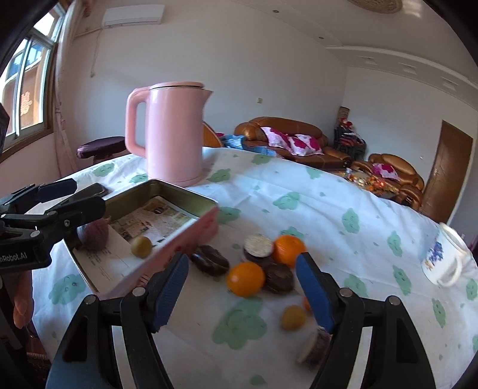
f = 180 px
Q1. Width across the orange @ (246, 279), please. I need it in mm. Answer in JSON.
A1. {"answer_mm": 39}

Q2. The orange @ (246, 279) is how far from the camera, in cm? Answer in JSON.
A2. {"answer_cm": 17.1}

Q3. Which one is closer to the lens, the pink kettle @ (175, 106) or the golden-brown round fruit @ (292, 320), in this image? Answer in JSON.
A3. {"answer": "golden-brown round fruit"}

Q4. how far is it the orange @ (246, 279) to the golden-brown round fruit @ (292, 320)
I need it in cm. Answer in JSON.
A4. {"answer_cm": 6.3}

